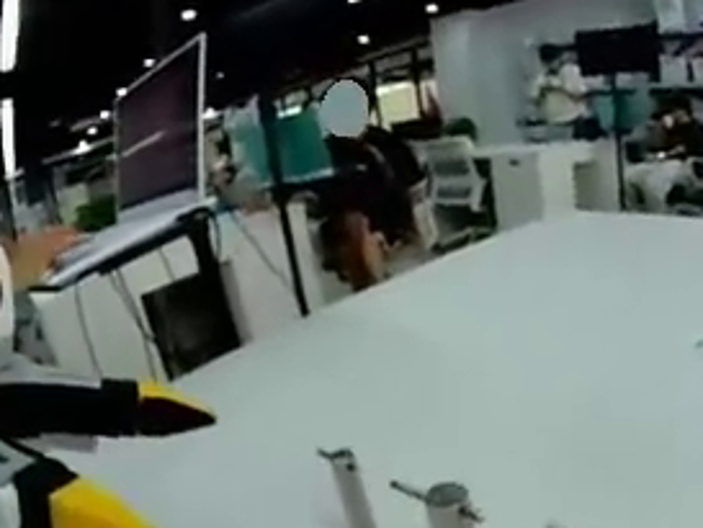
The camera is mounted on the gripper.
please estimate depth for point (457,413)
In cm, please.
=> 39.6 centimeters
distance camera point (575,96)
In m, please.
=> 4.323 meters
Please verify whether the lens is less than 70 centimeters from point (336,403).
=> yes
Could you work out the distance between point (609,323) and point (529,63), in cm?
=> 573.4 centimeters
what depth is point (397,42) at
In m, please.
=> 6.119 meters
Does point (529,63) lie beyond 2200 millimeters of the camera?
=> yes
